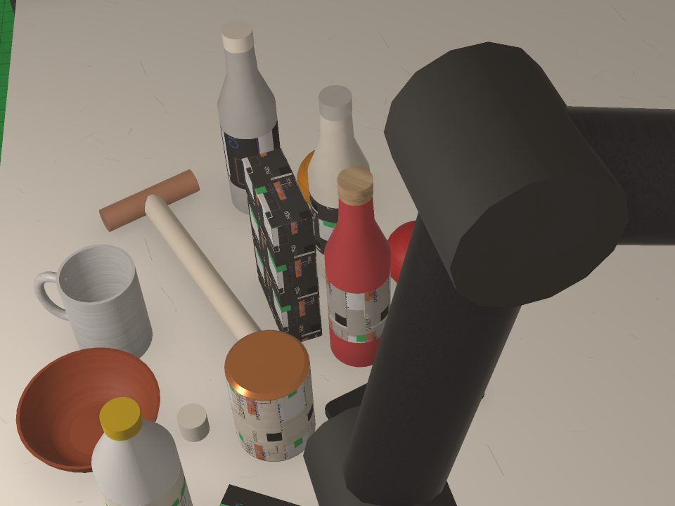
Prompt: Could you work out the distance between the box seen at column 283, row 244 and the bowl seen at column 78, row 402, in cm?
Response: approx. 26.0 centimeters

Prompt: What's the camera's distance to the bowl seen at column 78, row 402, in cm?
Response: approx. 103.9 centimeters

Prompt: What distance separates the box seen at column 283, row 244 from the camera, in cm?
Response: approx. 96.9 centimeters

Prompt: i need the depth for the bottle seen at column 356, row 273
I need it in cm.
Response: approx. 95.7 centimeters

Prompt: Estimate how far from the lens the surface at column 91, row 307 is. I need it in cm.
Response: approx. 99.9 centimeters

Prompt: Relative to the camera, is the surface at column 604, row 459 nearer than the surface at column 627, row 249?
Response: yes

